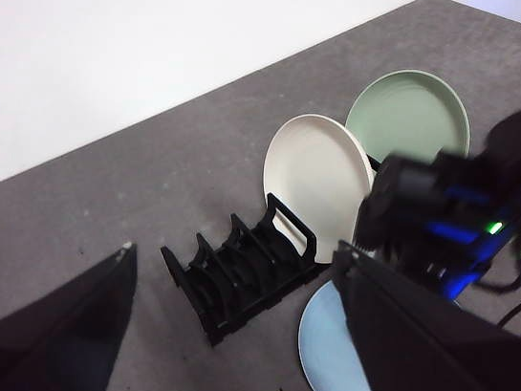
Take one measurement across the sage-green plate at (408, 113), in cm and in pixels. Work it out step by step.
Actual span ≈ 16.9 cm
Edges: (349, 115), (466, 115)
Span in the image = 466 - 349 = 117 px
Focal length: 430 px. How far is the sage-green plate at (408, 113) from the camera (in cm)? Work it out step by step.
Depth = focal length × actual span / span in the image = 430 × 16.9 / 117 = 62.1 cm
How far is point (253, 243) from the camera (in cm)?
61.2
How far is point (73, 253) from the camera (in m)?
0.689
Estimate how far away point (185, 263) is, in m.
0.647
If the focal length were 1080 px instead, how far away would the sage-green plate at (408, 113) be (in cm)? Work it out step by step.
Depth = focal length × actual span / span in the image = 1080 × 16.9 / 117 = 156.0 cm
